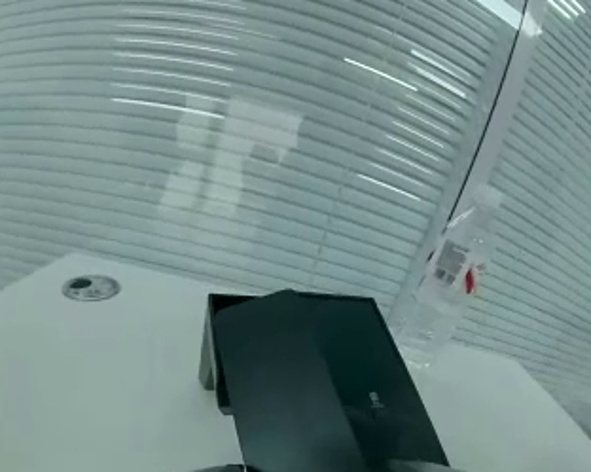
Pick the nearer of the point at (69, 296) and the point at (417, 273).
The point at (69, 296)
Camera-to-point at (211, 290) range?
14.7 inches
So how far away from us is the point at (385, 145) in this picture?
16.1 inches
